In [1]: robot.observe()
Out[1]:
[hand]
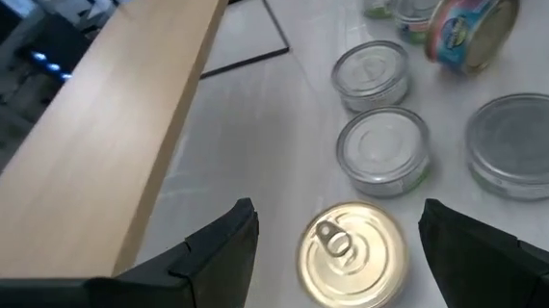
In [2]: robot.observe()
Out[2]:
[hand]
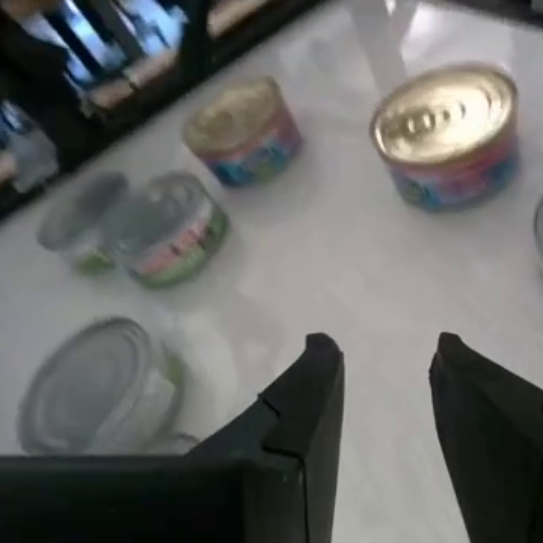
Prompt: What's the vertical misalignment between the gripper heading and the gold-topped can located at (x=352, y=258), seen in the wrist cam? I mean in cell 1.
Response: down by 8.5cm

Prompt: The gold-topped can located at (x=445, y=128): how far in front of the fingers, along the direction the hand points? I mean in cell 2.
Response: 18.8cm

